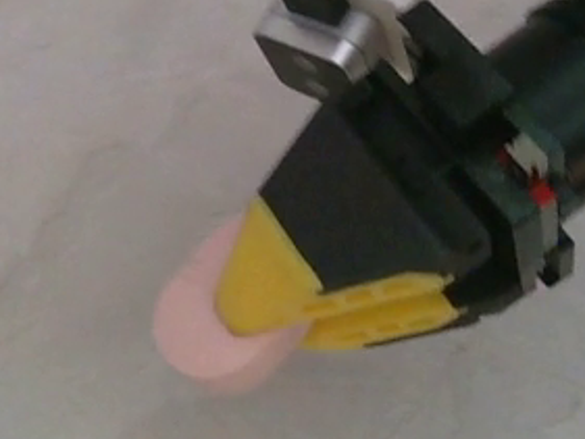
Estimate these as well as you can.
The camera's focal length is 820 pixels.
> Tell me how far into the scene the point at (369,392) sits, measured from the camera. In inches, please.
approx. 13.9 in
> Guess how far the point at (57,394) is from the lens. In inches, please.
approx. 12.4 in
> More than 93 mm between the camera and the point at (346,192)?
yes
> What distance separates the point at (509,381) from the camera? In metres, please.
approx. 0.374 m
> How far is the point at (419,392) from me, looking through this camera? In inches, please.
approx. 14.1 in
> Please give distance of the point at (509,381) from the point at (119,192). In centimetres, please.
approx. 19.1 cm
